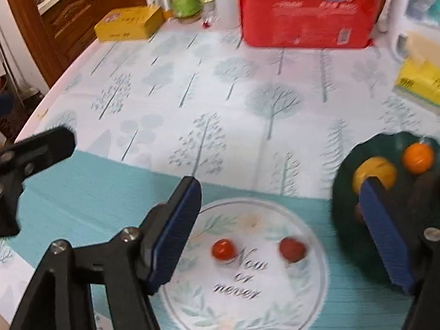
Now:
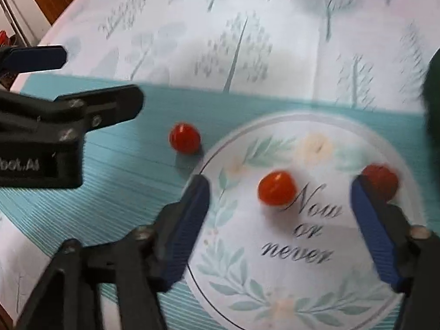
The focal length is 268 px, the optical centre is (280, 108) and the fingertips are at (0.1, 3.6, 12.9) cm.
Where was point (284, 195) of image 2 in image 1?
[228, 254]
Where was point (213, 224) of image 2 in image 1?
[183, 270]
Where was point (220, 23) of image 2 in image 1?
[189, 121]
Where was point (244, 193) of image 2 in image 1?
[203, 252]
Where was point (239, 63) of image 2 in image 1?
[201, 158]
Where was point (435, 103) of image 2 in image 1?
[342, 193]
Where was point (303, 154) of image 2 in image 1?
[243, 227]
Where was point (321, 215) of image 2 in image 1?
[253, 268]
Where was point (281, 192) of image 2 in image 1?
[226, 252]
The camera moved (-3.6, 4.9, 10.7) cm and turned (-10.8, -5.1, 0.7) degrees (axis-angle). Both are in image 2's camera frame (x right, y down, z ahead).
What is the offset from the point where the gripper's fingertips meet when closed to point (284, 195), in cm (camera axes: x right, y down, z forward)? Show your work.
In image 1: (228, 254)
Lens distortion: too large to triangulate
Estimated depth ≈ 18.4 cm
Right of the camera ≈ 0.3 cm
Down from the camera ≈ 6.2 cm
Offset = (right, down, depth) − fingertips = (0.3, 6.2, 18.4) − (0.1, 3.6, 12.9) = (0.2, 2.6, 5.5) cm
If I closed now, would that point be between the fingertips? no
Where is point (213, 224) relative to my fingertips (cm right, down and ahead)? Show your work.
In image 1: (183, 270)
Lens distortion: too large to triangulate
Estimated depth ≈ 19.3 cm
Right of the camera ≈ -5.3 cm
Down from the camera ≈ 9.1 cm
Offset = (right, down, depth) − fingertips = (-5.3, 9.1, 19.3) − (0.1, 3.6, 12.9) = (-5.4, 5.5, 6.4) cm
If I closed now, would that point be between the fingertips? no
